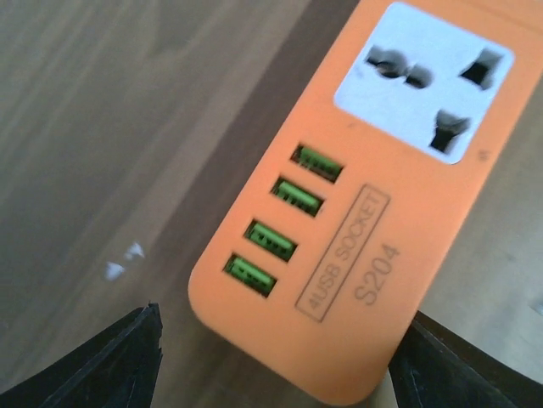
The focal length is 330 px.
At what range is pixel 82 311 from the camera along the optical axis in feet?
0.367

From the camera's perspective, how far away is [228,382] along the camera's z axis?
104 millimetres

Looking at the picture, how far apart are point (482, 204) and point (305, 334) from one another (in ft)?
0.238

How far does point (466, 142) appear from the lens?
0.262ft

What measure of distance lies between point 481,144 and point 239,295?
0.225ft

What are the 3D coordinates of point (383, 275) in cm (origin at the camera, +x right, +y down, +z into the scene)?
(2.6, 1.6, 7.7)

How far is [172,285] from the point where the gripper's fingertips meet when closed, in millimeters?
38

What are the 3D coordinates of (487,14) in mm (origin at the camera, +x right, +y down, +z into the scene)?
(55, -49, 84)

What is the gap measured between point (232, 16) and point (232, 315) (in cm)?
10.9

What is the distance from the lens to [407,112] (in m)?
0.083

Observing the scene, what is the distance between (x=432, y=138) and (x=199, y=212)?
2.92 inches

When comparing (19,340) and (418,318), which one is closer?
(418,318)

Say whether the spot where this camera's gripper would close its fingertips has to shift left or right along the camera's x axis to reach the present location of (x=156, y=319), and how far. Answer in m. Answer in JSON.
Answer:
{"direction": "left", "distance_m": 0.032}

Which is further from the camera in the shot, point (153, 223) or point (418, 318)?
point (153, 223)

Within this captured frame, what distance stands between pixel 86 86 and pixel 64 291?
7.7 centimetres

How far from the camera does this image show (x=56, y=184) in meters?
0.121

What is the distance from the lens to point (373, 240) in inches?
3.09

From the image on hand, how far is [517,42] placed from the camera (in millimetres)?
82

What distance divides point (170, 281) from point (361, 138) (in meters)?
0.076

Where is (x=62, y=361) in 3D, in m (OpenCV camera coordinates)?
(-0.039, 0.029, 0.062)

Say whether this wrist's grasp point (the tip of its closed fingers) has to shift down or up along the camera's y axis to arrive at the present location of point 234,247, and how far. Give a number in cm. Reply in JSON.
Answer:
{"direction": "up", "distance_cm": 2.4}

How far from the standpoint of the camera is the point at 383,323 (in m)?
0.075

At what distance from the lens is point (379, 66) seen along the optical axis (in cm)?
8.8

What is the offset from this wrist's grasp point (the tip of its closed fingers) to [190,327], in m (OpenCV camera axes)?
(-0.027, 0.005, 0.012)

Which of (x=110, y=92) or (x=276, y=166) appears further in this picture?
(x=110, y=92)
